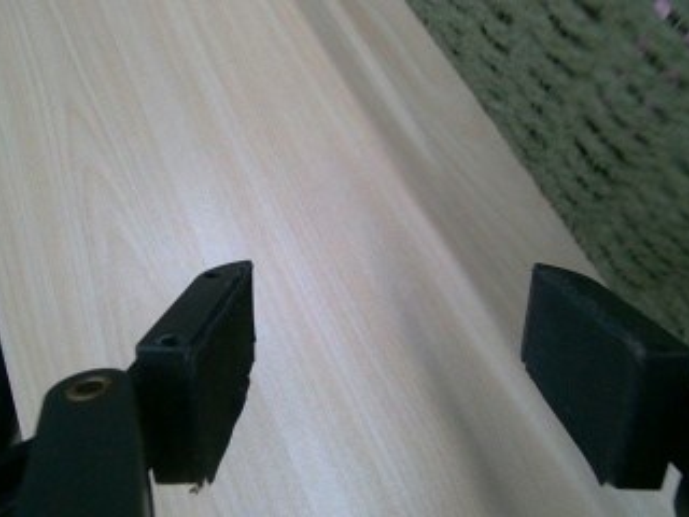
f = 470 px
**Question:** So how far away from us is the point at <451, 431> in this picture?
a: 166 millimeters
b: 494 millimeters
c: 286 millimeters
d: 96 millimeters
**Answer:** a

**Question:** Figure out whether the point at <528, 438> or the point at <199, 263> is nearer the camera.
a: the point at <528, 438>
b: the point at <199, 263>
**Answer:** a

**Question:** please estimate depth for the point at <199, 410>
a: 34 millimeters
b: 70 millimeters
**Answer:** b

